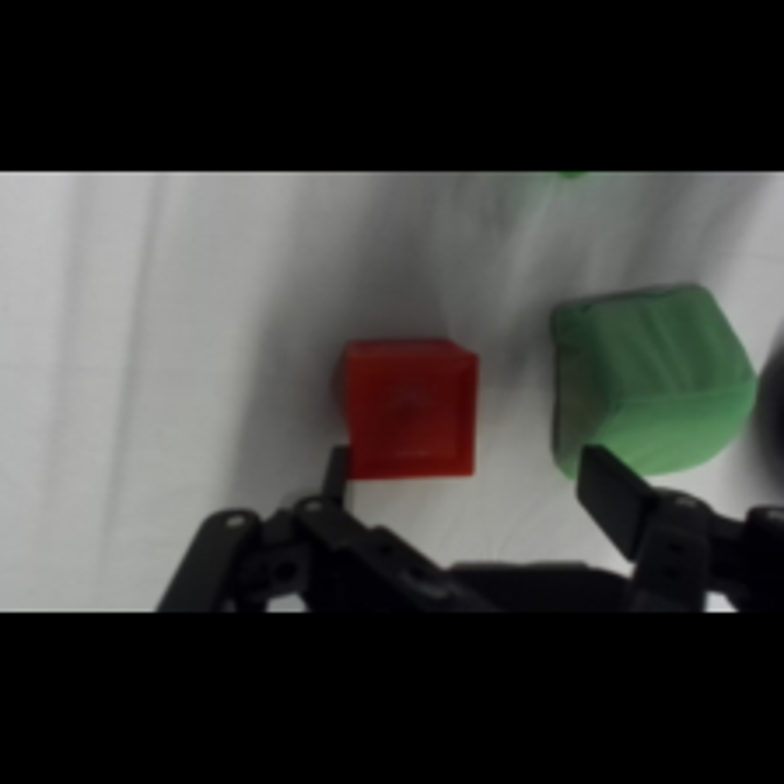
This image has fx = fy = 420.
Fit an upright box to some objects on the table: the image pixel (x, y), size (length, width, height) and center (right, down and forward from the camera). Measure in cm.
1. red plastic cube: [411, 404], [5.7, 5.5, 5.5], [0.7, 0.4, 20.1] cm
2. green object: [659, 379], [9.0, 7.9, 4.8], [12.6, -0.3, 21.2] cm

